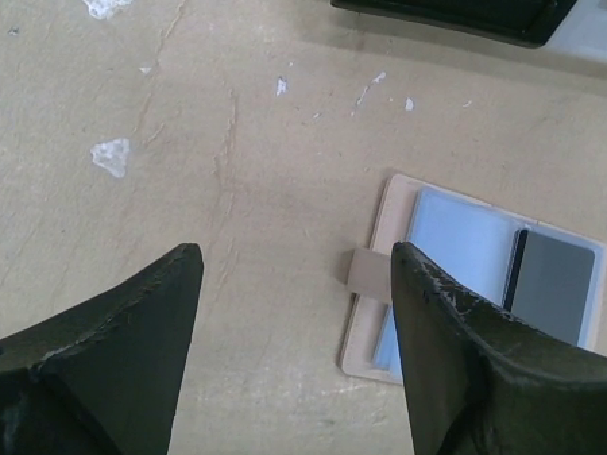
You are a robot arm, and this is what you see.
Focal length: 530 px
Question: Are the parallel jaws to the right of the grey credit card at [553, 284]? Answer yes or no.
Answer: no

Question: Taking the grey credit card at [553, 284] as the reference point, is the card holder at [459, 230] to the right or to the left in the picture?
Answer: left

Question: With the black-and-white tray at [519, 14] as the fixed target, is the card holder at [459, 230] moved down or up in the image?
Answer: up

Question: On screen, must the grey credit card at [553, 284] move down or up to reach the black-and-white tray at [519, 14]?
Answer: up

Question: Tell me: right or left, which direction moves the gripper away from the black-and-white tray at [519, 14]?
Answer: left

